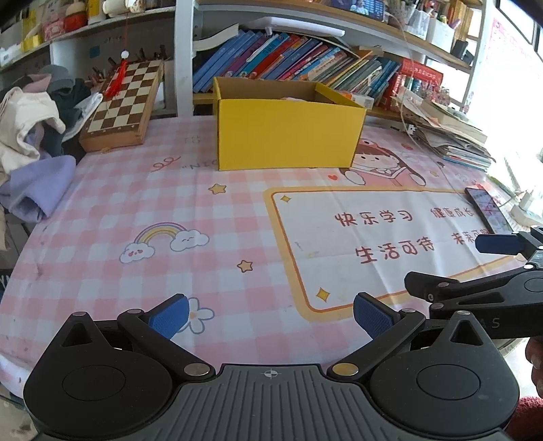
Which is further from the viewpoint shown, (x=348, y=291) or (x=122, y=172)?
(x=122, y=172)

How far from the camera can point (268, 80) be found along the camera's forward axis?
473 millimetres

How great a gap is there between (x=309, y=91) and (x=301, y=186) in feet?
0.94

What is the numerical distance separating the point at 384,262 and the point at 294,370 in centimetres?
25.2

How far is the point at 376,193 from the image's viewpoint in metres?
0.39

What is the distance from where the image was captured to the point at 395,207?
36.3 cm

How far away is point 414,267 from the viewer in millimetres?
277

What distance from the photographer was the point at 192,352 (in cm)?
18.6

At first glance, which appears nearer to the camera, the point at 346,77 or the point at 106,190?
the point at 106,190

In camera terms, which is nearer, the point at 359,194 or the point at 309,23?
the point at 359,194

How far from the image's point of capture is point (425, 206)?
1.248ft

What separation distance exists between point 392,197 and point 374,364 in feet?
1.24

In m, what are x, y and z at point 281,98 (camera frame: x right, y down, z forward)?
(0.020, -0.302, 0.505)

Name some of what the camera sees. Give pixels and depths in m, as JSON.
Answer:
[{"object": "pink checked tablecloth", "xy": [102, 221], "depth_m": 0.279}, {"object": "yellow cardboard box", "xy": [288, 132], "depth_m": 0.361}, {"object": "chess board", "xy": [122, 105], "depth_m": 0.416}]

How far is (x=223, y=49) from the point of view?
1.743ft

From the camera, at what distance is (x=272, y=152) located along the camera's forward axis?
1.246 feet

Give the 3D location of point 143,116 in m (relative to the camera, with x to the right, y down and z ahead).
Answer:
(-0.257, -0.235, 0.419)

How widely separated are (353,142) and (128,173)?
1.255ft
